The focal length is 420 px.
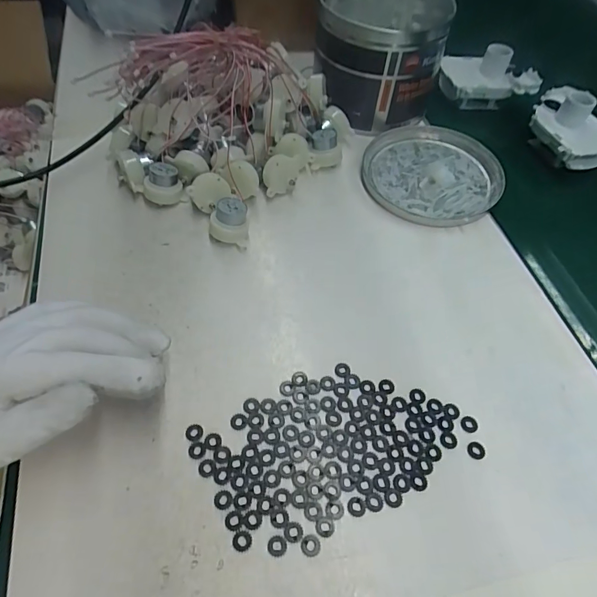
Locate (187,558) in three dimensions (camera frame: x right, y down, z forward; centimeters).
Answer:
(-5.9, 13.9, 22.6)

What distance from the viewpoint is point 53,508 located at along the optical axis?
0.23m

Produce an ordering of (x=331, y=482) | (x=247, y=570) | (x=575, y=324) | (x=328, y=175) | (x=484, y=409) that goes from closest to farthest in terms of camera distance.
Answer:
1. (x=247, y=570)
2. (x=331, y=482)
3. (x=484, y=409)
4. (x=575, y=324)
5. (x=328, y=175)

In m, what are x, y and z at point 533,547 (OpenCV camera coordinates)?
(0.132, 0.140, 0.238)

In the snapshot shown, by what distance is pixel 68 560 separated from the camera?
0.720ft

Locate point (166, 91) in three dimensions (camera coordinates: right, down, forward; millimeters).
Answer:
(-120, -188, 384)

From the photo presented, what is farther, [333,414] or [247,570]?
[333,414]

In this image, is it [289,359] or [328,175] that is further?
[328,175]

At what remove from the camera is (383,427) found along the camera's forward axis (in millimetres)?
272

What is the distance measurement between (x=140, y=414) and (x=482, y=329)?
244 mm

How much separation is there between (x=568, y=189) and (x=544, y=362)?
240 mm

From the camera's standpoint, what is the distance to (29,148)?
55.0 centimetres

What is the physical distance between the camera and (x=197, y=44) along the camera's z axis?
32.6 centimetres

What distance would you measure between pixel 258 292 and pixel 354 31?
0.25m

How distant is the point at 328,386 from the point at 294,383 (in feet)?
0.07

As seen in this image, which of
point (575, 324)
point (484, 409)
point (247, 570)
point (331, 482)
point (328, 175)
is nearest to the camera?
point (247, 570)

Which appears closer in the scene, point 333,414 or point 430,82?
point 333,414

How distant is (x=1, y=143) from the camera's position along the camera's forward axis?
544mm

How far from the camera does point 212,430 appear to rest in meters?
0.27

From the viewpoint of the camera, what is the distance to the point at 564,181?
449 mm

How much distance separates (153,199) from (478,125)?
1.262 feet

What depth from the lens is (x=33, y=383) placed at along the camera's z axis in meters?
0.21

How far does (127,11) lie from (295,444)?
520 millimetres
